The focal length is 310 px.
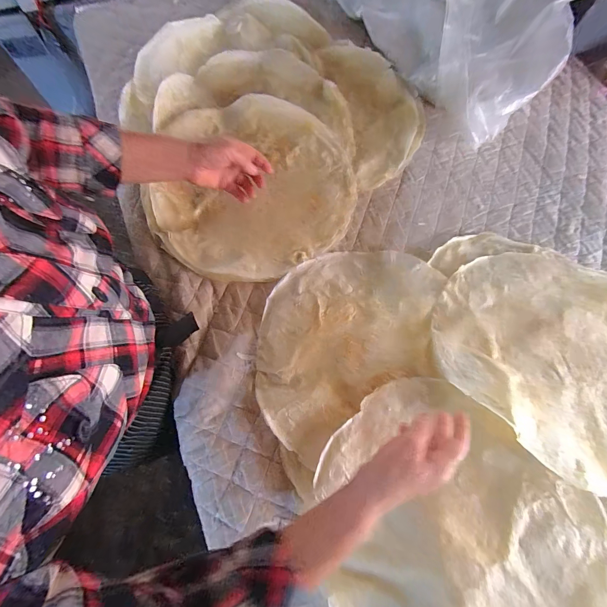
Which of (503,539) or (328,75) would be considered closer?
(503,539)

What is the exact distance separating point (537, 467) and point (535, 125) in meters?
0.669

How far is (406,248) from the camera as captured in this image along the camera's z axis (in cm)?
55.8

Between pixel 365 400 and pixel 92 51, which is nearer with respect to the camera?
pixel 365 400

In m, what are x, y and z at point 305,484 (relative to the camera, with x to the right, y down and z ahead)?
(0.002, 0.247, 0.421)

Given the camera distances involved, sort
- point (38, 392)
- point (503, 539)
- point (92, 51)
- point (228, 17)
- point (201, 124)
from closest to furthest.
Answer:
1. point (38, 392)
2. point (503, 539)
3. point (201, 124)
4. point (228, 17)
5. point (92, 51)

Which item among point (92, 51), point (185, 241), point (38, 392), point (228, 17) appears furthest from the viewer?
point (92, 51)

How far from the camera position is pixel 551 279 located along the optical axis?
520mm

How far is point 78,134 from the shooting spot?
1.190 ft

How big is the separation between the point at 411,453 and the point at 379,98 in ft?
2.219

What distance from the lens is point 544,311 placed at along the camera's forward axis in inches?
19.64

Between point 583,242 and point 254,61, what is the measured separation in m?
0.742

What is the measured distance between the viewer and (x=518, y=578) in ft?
1.201

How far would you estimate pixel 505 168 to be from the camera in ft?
2.052

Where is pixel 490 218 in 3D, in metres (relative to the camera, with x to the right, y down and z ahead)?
(0.356, -0.161, 0.588)

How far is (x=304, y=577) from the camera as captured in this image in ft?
0.852

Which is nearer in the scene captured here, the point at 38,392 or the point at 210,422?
the point at 38,392

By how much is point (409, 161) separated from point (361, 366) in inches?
16.77

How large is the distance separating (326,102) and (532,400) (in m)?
0.640

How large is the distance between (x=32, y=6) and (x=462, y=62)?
103.8 centimetres

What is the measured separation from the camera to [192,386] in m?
0.459

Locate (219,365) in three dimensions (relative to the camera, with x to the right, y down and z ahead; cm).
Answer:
(-12.8, 9.5, 47.4)

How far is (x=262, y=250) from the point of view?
542mm
